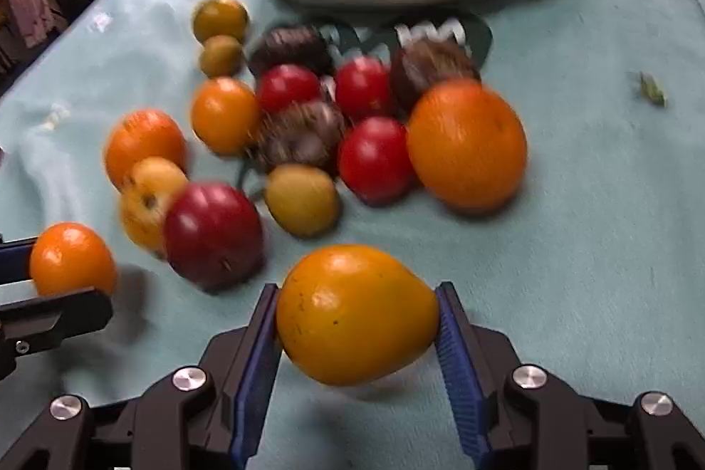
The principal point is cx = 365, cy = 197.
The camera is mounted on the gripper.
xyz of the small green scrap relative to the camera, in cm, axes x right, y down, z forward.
(13.1, -4.2, 16.4)
